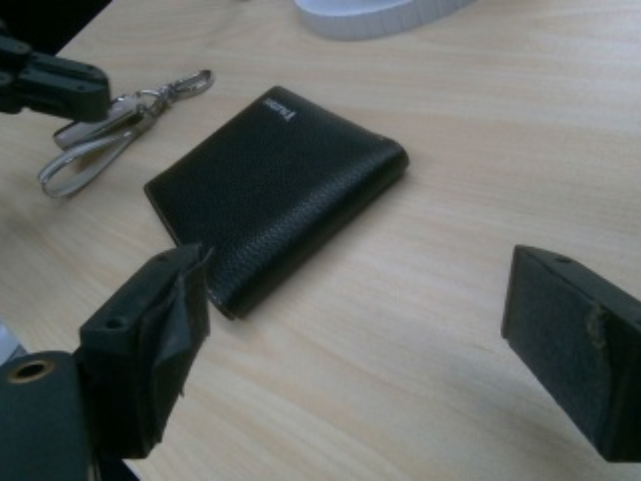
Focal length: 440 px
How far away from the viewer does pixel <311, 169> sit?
I'd say 189mm.
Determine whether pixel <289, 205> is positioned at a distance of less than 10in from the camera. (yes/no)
Yes
